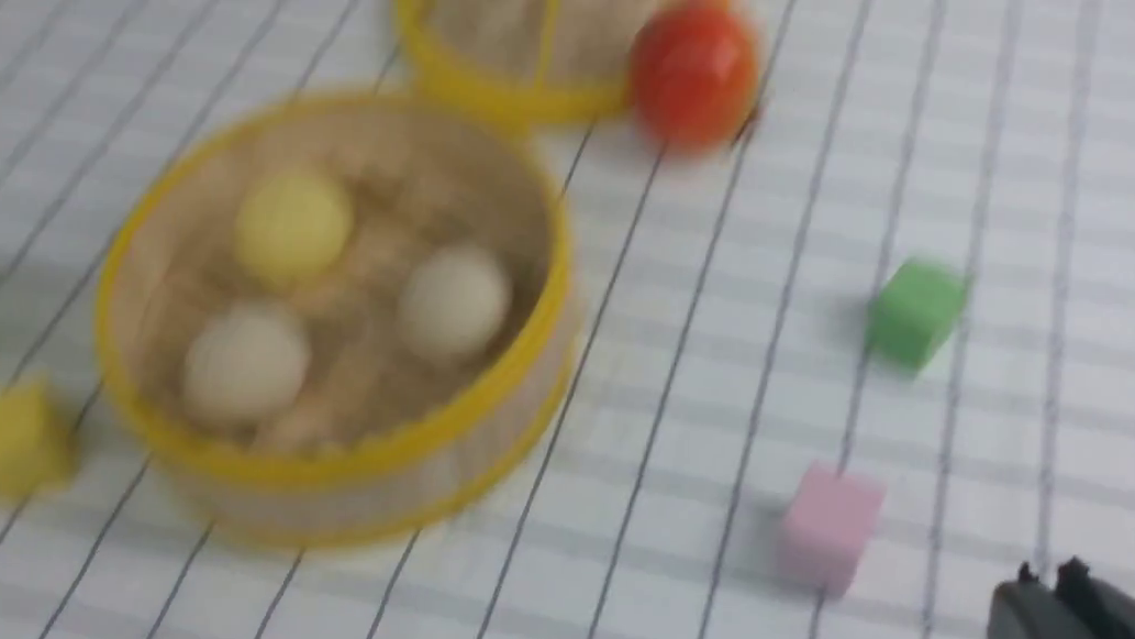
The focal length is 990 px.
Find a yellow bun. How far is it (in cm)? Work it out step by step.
Location: (296, 218)
Endpoints: (264, 283), (320, 172)
Size in the image = √((320 - 264)² + (283 - 172)²) = 124 px
Real size ≈ 6.6 cm
Depth = focal length · real size / size in the image = 990 · 6.6 / 124 = 52.7 cm
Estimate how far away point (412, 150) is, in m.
0.526
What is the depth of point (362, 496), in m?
0.430
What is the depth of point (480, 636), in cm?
45.0
